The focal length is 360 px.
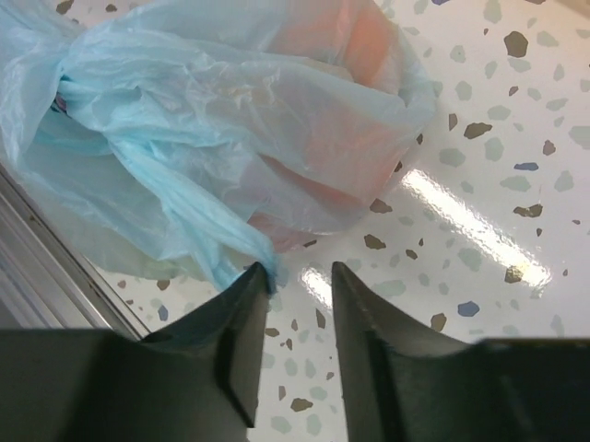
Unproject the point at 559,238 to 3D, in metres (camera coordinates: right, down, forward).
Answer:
(0.191, 0.008, 0.266)

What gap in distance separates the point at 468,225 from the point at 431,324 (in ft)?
0.28

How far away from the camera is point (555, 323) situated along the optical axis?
0.27m

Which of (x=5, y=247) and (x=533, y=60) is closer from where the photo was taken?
(x=533, y=60)

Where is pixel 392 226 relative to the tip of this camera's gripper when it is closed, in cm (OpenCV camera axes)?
(7.6, -1.8, 15.2)

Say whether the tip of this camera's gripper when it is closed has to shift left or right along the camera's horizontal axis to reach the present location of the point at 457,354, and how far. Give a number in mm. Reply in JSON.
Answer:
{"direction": "right", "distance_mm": 20}

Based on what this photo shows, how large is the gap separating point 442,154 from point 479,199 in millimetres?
46

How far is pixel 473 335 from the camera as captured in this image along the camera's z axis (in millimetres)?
282

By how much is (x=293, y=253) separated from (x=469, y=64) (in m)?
0.21

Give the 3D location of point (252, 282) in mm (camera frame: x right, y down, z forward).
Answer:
(-16, 18, 119)

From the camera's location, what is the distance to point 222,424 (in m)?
0.08

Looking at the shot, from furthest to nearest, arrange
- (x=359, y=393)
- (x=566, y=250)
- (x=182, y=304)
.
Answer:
(x=182, y=304), (x=566, y=250), (x=359, y=393)

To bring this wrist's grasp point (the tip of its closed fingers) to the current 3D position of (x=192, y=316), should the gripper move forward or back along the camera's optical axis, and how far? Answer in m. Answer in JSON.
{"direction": "back", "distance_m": 0.061}

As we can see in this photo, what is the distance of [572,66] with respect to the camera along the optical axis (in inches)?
10.48

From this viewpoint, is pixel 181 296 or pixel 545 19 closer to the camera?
pixel 545 19

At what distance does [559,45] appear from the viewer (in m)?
0.27

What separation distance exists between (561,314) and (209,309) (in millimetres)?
280

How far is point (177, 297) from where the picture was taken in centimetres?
35.8

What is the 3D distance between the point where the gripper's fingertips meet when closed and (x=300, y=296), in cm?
17.8

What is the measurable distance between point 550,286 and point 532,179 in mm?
82

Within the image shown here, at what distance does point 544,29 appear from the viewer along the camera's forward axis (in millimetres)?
271

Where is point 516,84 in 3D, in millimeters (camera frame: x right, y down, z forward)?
(165, -110, 276)

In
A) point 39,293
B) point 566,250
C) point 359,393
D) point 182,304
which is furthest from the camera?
point 39,293

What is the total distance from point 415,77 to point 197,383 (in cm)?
29.3

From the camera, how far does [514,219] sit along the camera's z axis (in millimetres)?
275

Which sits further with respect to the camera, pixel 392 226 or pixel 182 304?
pixel 182 304

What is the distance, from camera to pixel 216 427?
2.90 inches
